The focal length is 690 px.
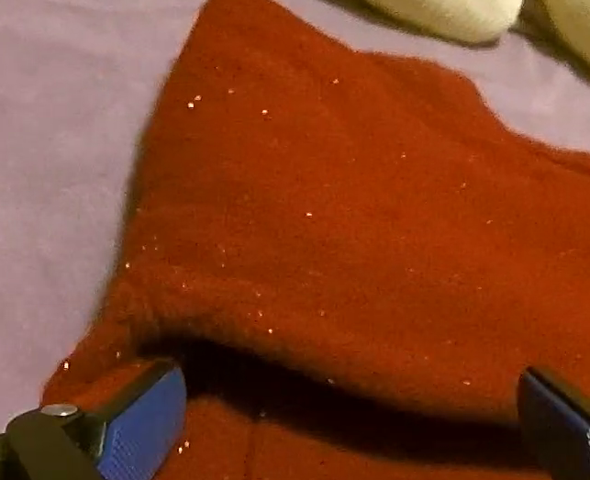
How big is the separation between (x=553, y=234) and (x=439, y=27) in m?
0.238

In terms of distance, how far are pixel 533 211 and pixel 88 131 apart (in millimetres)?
184

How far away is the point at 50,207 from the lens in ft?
0.776

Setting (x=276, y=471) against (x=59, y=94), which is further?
(x=59, y=94)

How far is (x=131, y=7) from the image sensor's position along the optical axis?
35.2 centimetres

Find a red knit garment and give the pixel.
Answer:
(400, 210)

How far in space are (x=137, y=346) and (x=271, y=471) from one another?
43 mm

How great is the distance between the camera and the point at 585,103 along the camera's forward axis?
18.79 inches

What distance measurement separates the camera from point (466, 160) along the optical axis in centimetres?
27.0

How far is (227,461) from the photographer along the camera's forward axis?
6.06 inches

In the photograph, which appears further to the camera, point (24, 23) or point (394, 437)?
point (24, 23)

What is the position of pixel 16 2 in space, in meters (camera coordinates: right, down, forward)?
(-0.145, -0.120, 0.319)

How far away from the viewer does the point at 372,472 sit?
6.36 inches

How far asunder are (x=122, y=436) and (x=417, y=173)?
177 millimetres

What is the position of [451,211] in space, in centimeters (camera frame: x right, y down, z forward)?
(5.8, -1.0, 24.9)

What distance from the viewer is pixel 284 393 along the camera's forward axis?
17.3 cm

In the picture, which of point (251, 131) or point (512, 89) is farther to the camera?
point (512, 89)

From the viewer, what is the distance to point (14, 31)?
0.989ft
